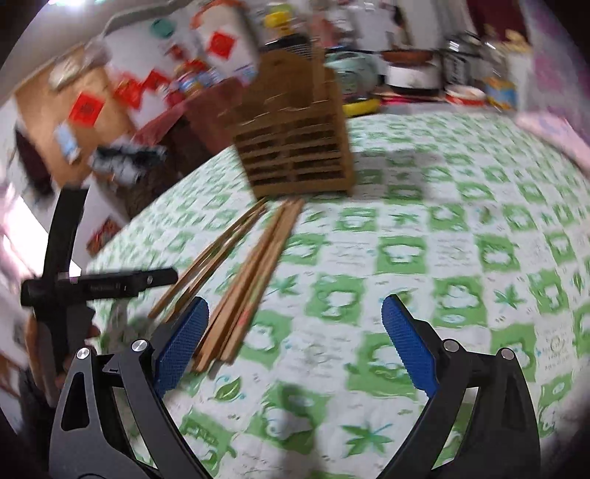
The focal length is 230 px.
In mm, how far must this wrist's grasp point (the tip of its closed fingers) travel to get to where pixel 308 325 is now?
38

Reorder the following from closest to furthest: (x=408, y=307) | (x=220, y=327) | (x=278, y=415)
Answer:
1. (x=278, y=415)
2. (x=408, y=307)
3. (x=220, y=327)

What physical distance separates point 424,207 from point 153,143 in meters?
2.165

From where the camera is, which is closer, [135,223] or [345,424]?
[345,424]

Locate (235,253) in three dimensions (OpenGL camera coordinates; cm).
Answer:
(-6.5, -1.9, -24.1)

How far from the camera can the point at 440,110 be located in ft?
1.527

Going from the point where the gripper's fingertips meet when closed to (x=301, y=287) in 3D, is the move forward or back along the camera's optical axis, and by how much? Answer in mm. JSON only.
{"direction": "forward", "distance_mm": 53}

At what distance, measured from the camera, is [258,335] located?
0.517 feet

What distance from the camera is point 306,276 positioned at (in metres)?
0.189

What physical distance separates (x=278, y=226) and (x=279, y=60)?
0.217 m

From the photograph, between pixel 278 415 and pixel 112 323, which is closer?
pixel 278 415

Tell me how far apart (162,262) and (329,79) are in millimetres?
319

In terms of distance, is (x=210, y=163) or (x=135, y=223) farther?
(x=210, y=163)

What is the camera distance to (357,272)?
176 mm

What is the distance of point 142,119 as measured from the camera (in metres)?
1.840

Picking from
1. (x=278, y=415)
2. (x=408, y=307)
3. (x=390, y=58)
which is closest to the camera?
(x=278, y=415)

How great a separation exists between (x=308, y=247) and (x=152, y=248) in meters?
0.257

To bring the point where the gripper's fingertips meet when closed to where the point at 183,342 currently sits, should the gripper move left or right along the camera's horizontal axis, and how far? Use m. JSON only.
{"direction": "left", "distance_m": 0.047}

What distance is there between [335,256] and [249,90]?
25.1 cm

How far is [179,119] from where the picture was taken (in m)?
1.464

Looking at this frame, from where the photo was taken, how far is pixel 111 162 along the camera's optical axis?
1354 millimetres

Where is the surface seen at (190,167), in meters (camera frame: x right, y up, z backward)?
(-1.085, 0.705, -2.087)

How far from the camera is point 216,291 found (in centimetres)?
20.5

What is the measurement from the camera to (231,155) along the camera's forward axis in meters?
0.599

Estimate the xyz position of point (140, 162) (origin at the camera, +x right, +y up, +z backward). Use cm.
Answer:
(-127.0, 60.2, -147.1)

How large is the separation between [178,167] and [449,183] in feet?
7.880

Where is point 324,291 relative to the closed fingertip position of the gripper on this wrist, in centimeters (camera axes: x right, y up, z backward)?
(2.1, -0.7, -4.4)
